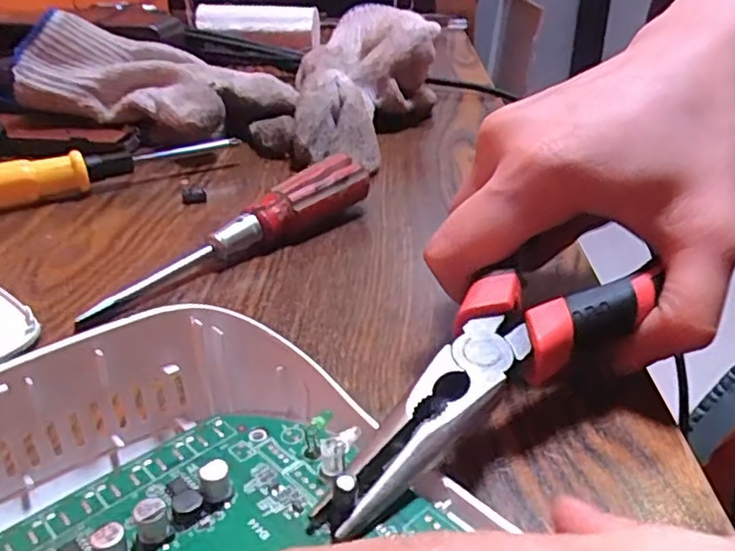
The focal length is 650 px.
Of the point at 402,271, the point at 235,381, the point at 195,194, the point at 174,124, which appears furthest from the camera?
the point at 174,124

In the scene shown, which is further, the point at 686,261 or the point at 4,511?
the point at 686,261

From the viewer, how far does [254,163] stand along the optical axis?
14.38 inches

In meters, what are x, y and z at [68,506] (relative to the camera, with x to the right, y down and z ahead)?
(-0.064, 0.050, 0.141)

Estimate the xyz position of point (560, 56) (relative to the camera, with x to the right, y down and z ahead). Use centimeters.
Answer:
(54.5, -61.9, 181.8)

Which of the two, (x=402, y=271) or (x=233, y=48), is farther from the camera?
(x=233, y=48)

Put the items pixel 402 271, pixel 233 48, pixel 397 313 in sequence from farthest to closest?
pixel 233 48 → pixel 402 271 → pixel 397 313

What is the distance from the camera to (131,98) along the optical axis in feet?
1.26

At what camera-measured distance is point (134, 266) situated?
26.4 centimetres

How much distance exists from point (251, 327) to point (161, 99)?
255 millimetres

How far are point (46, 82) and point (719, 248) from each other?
367 mm

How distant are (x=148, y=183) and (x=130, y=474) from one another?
0.22 m

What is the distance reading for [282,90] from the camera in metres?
0.40

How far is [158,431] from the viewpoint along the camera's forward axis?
16.7 cm

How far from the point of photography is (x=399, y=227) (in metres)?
0.29

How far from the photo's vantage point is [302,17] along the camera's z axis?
580mm

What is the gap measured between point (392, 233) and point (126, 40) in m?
0.24

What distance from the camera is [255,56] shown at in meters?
0.54

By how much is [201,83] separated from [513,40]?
113.3 centimetres

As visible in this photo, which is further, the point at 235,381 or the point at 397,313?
the point at 397,313

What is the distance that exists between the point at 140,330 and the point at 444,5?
1123 mm

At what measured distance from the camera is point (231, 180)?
1.133 ft

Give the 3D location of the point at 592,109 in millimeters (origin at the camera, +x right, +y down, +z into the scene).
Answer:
(67, -50, 192)
